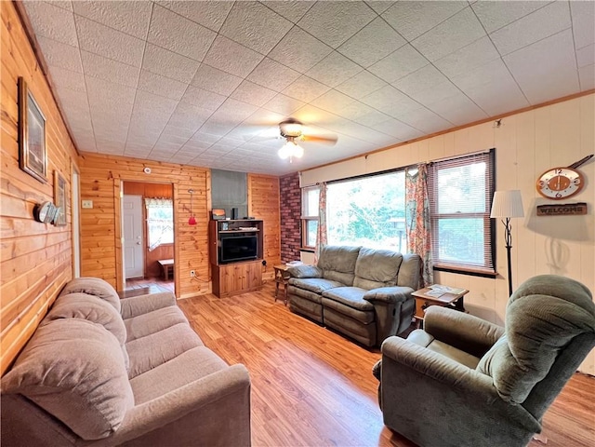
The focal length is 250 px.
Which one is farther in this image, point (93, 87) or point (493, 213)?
point (493, 213)

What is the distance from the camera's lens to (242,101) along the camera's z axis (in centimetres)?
221

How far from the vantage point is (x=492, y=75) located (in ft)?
6.13

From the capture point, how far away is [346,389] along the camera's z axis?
2055 millimetres

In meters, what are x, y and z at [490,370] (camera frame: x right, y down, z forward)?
(1.03, 0.78, 1.32)

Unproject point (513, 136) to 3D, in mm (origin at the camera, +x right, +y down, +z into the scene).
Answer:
(2198, -884, 2529)

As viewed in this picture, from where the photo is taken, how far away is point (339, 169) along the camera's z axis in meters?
4.43

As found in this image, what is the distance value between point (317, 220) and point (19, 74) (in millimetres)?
4154

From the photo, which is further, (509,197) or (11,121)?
(509,197)

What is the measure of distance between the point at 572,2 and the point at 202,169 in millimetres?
4790

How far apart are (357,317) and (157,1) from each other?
2.93 m

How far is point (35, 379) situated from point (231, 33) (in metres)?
1.79

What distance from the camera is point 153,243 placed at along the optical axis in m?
6.35

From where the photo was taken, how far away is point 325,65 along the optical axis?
1.72 meters

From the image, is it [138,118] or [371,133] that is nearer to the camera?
[138,118]

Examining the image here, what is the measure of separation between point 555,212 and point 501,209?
50 cm

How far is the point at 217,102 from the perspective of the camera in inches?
87.4

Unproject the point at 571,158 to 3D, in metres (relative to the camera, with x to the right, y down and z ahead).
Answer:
(2.43, -0.57, 2.21)

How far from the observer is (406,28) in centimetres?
140

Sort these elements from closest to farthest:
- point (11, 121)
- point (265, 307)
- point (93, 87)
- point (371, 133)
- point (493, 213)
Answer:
1. point (11, 121)
2. point (93, 87)
3. point (493, 213)
4. point (371, 133)
5. point (265, 307)

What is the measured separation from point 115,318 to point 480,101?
346cm

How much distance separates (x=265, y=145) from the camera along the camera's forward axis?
3.46m

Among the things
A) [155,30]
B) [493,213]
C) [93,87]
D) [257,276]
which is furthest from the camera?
[257,276]
